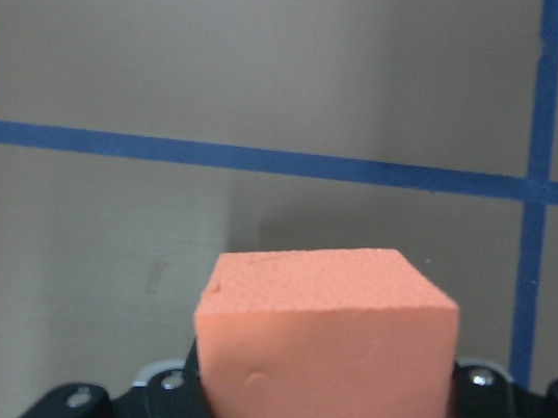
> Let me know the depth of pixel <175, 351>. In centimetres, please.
20 cm
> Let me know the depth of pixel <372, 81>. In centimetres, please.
20 cm
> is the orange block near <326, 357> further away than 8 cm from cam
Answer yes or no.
yes
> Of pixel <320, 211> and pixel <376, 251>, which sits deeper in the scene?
pixel <320, 211>
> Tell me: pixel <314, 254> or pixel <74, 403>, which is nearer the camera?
pixel <74, 403>
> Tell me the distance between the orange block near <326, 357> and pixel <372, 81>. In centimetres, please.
13 cm
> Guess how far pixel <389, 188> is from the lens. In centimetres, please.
20 cm
